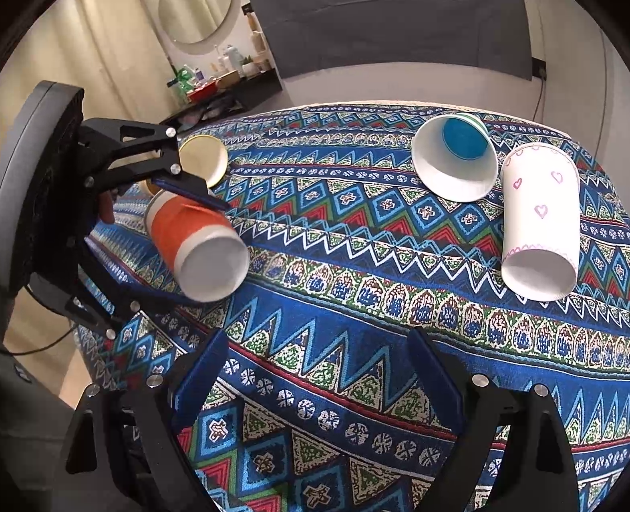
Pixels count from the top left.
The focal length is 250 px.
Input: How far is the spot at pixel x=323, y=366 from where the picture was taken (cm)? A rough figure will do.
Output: 13 centimeters
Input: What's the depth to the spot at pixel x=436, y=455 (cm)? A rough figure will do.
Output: 8 centimeters
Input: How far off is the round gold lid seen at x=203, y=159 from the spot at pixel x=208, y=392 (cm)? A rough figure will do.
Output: 30 centimeters
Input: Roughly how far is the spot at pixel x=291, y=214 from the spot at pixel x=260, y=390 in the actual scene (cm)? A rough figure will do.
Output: 15 centimeters
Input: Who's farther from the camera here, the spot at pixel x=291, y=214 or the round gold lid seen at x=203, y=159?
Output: The round gold lid seen at x=203, y=159
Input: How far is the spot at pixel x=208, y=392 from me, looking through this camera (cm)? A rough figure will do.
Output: 8 centimeters
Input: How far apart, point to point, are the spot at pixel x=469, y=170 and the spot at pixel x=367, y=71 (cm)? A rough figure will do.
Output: 95 centimeters
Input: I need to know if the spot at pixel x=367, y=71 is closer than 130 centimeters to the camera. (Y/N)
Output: Y
